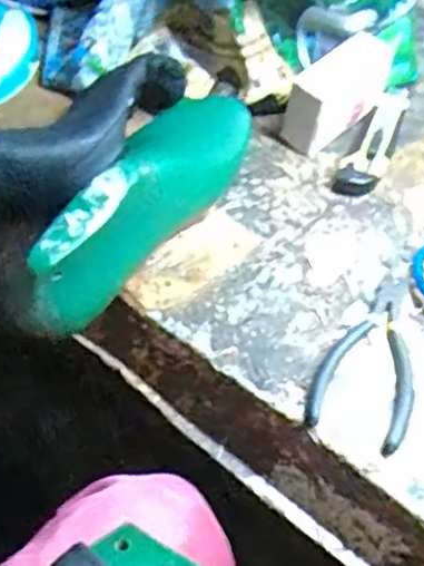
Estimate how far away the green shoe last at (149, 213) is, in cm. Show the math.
Edges: (28, 314), (244, 104)
True size ~ 23.3 cm
Size in pixels = sqrt((244 - 28)**2 + (314 - 104)**2) = 301 px
Focal length ~ 730 px
Depth = focal length * true size / size in pixels = 730 * 23.3 / 301 = 56.5 cm
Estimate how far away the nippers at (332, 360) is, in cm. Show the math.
Edges: (408, 278), (304, 427)
True size ~ 12.8 cm
Size in pixels = sqrt((408 - 304)**2 + (427 - 278)**2) = 182 px
Depth = focal length * true size / size in pixels = 730 * 12.8 / 182 = 51.3 cm
